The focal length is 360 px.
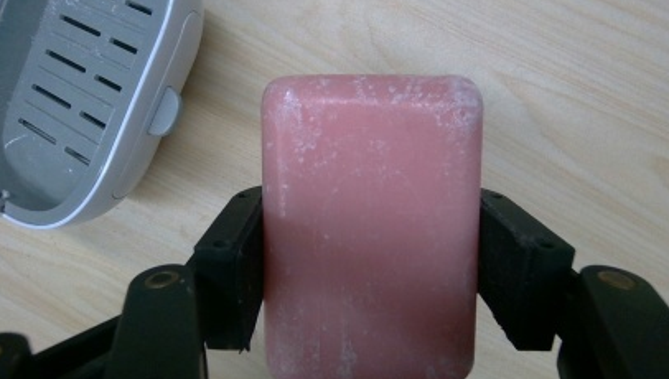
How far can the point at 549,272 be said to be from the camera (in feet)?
0.228

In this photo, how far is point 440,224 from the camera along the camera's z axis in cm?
8.0

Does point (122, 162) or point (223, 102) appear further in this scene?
point (223, 102)

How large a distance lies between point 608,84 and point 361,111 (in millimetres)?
160

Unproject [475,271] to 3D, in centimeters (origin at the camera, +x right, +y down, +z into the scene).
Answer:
(3.4, 1.9, 8.5)

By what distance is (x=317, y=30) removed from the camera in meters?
0.175

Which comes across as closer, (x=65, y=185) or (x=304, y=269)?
(x=304, y=269)

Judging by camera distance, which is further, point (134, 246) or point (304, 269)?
point (134, 246)

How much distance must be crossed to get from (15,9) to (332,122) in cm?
16.2

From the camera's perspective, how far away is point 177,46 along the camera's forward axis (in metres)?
0.131

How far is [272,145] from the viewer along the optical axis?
0.266 ft

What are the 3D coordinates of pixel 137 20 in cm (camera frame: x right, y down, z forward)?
(-7.8, -6.7, 14.1)

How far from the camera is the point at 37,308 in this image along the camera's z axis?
19.4 cm

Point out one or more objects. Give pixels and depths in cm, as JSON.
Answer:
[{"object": "grey soap dish", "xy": [78, 98], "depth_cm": 14.9}, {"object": "pink soap bar", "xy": [371, 231], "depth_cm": 8.1}]

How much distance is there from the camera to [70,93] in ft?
0.492

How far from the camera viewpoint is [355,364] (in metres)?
0.083

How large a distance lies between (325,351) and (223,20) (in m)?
0.162

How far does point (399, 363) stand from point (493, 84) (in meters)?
0.143
